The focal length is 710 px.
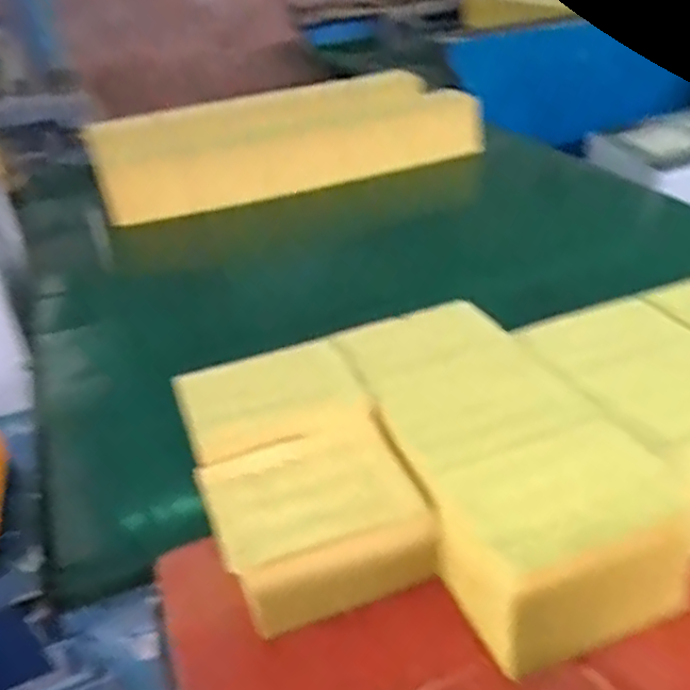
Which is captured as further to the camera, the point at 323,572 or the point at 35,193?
the point at 35,193

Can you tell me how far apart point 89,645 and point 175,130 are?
97.5 cm

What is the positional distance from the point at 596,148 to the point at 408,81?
713 millimetres

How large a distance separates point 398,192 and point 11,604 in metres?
1.22

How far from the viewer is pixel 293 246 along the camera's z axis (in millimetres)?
1577

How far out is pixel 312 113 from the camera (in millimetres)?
1540

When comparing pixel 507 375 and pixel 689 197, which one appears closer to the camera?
pixel 507 375

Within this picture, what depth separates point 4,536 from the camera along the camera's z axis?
2.159 feet

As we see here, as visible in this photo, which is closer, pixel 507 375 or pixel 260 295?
pixel 507 375

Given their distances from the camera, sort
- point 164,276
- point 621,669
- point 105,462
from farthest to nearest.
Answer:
point 164,276 > point 105,462 > point 621,669

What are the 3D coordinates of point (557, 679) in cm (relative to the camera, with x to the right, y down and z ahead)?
(15.8, 24.9, 52.8)

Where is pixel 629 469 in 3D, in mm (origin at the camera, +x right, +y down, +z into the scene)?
(218, 95, 543)

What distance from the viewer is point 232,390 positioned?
679mm

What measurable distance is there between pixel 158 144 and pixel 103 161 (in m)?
0.12

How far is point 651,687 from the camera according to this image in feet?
1.70

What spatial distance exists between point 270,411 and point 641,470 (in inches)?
12.77

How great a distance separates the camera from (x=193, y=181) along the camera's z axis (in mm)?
1501

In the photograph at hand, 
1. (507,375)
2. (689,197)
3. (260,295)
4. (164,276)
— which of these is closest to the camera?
(507,375)

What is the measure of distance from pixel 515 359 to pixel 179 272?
0.97 metres

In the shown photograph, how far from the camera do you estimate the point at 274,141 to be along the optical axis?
153.3 cm

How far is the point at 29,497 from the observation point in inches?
27.62

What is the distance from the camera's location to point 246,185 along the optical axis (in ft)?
5.04

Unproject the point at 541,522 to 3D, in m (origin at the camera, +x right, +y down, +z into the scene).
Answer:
(0.144, 0.130, 0.519)
